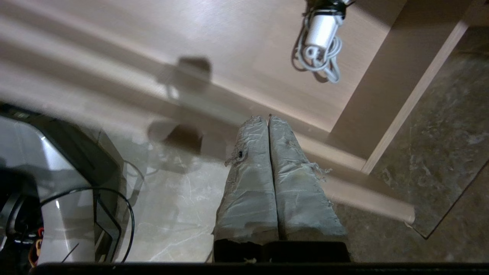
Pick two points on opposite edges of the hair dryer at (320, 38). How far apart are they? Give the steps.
Actual size ≈ 6.9 cm
Endpoints: (299, 36), (341, 41)
Size in the image = √((341 - 299)² + (41 - 36)²) = 42 px
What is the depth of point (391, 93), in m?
0.383
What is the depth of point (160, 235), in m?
0.796
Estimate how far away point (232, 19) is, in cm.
37.6
